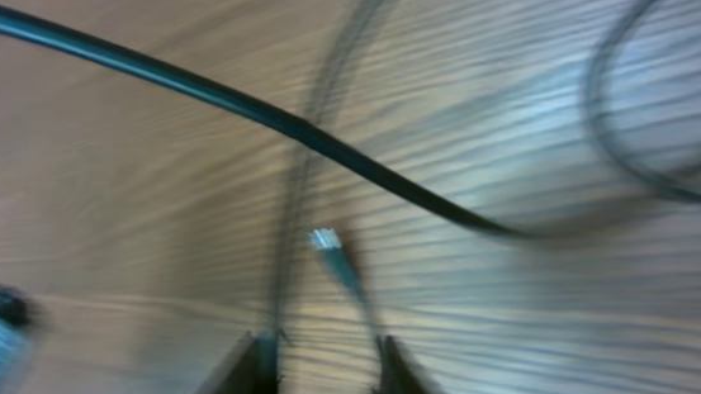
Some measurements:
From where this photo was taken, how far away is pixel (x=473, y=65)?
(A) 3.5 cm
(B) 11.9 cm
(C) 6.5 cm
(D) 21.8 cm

D

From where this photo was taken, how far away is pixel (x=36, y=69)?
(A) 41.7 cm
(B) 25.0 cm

A

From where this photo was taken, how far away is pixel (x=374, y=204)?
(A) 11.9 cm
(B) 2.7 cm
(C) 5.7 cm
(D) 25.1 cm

D

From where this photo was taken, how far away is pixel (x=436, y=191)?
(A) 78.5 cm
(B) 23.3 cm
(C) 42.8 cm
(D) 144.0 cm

B

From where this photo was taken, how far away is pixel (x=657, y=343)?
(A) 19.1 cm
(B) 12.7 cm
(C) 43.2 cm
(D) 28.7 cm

A

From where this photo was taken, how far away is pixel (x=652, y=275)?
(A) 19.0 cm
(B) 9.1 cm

A

